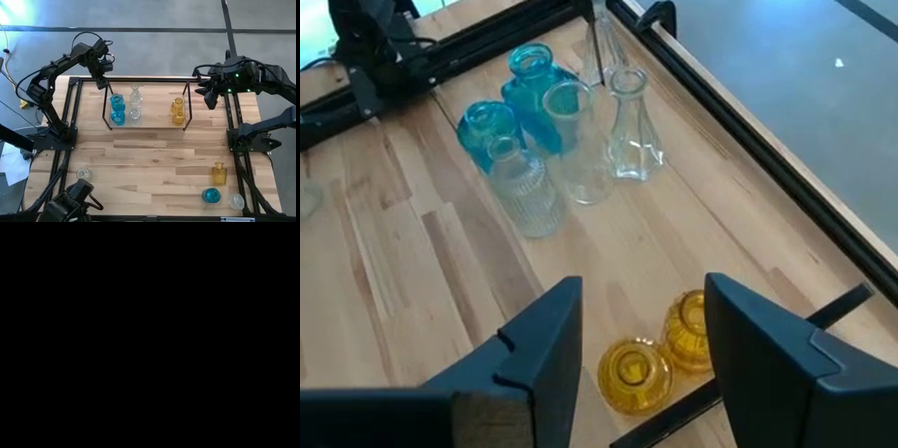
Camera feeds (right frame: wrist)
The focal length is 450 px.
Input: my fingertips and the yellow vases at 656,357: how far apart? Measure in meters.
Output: ~0.25 m
